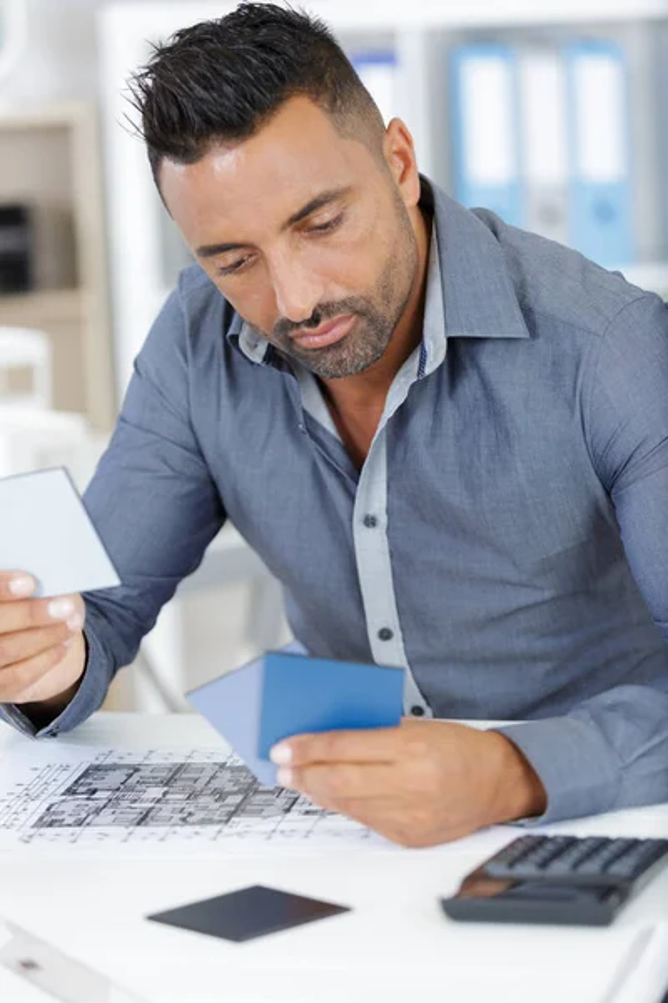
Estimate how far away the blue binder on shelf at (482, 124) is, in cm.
353.7
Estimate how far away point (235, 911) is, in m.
1.054
